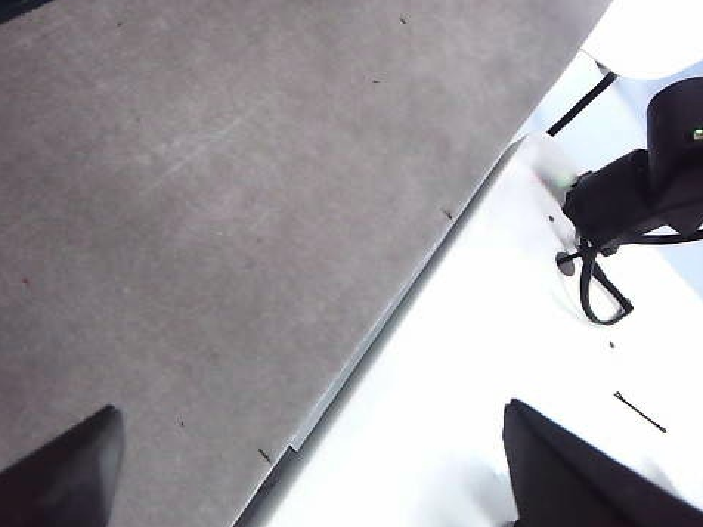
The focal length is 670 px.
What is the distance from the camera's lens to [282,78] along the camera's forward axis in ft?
1.40

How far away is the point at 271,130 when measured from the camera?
1.337 ft

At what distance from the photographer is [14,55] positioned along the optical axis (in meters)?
0.33

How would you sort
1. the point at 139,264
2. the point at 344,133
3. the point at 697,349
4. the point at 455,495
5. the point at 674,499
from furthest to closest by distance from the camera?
the point at 697,349 > the point at 344,133 > the point at 455,495 > the point at 139,264 > the point at 674,499

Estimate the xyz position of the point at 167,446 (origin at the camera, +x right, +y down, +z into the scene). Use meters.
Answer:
(-0.085, 0.085, 0.309)

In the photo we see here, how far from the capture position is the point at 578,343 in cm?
50.2

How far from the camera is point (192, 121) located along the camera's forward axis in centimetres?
37.7

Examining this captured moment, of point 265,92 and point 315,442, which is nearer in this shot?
point 315,442

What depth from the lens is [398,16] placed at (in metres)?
0.52

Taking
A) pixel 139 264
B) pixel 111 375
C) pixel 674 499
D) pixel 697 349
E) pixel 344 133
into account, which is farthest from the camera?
pixel 697 349

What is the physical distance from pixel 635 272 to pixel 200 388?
0.40 meters

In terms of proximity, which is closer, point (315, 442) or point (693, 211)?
point (315, 442)

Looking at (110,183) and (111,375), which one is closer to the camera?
(111,375)

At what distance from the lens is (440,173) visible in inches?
18.97

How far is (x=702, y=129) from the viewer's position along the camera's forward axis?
0.41 m

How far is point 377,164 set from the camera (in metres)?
0.45

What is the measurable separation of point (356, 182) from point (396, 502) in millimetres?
195

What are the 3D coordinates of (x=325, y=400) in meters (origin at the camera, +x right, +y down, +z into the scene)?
(-0.014, 0.076, 0.371)

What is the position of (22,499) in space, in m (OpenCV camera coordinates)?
(-0.043, 0.031, 0.086)

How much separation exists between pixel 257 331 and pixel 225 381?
3.4 cm

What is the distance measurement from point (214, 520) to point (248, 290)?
0.384 feet

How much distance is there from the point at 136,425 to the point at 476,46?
416 mm

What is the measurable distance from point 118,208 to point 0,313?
77 mm
